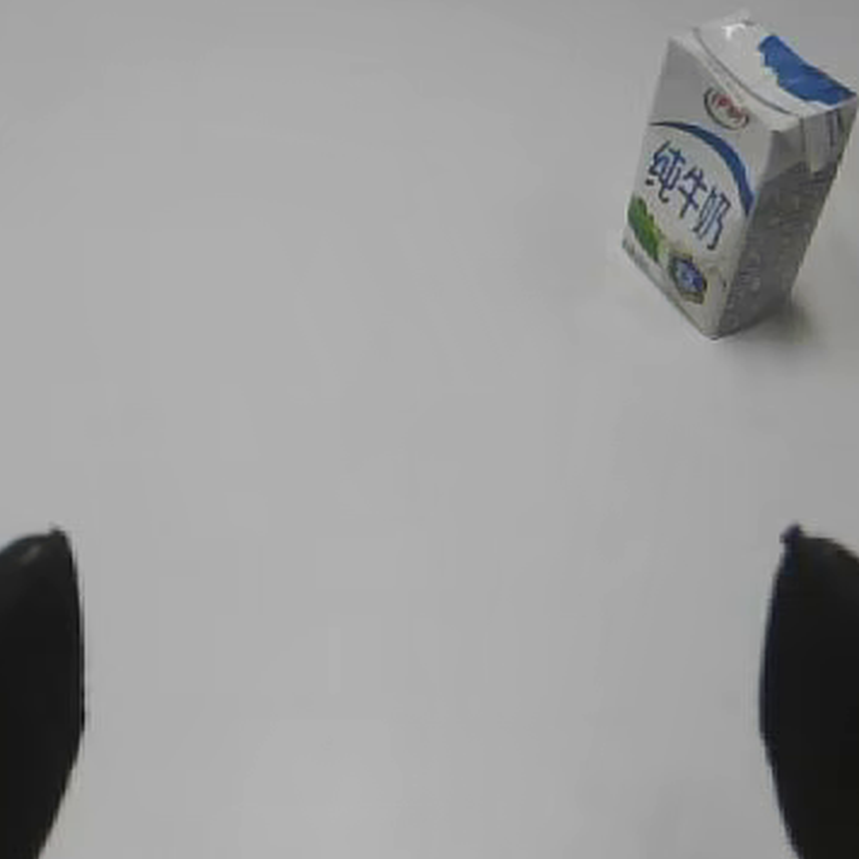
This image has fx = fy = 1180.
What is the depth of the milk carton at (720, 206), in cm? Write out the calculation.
Physical size: about 11.3 cm
Opposite edges: (685, 312), (776, 37)
Size in pixels = sqrt((776 - 685)^2 + (312 - 37)^2) = 290 px
Distance = focal length * physical size / size in pixels = 1180 * 11.3 / 290 = 46.0 cm
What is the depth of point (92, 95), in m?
0.600
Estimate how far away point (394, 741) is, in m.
0.357
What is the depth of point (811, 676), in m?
0.107
